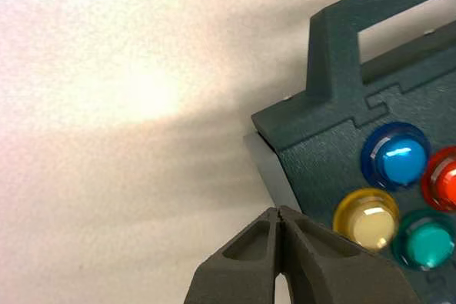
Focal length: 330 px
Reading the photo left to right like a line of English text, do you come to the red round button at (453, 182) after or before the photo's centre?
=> After
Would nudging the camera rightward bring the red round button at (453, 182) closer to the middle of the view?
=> Yes
